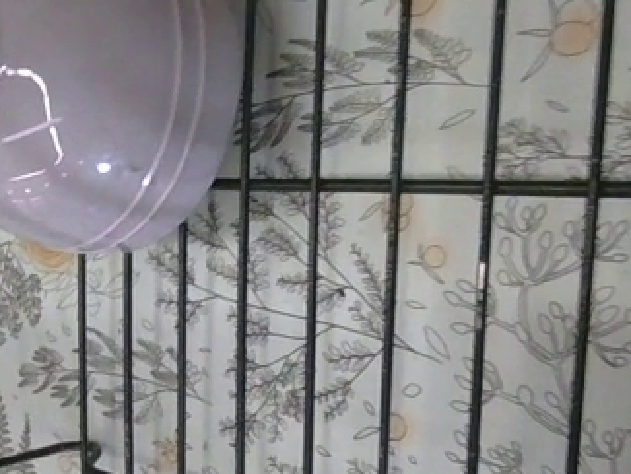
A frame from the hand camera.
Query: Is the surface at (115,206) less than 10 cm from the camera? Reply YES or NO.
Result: NO
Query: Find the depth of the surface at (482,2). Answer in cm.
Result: ~21.9 cm
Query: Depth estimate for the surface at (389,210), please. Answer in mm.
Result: ~235 mm
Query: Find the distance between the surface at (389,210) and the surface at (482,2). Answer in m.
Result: ~0.065 m
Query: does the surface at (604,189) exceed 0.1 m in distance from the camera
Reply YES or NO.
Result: YES
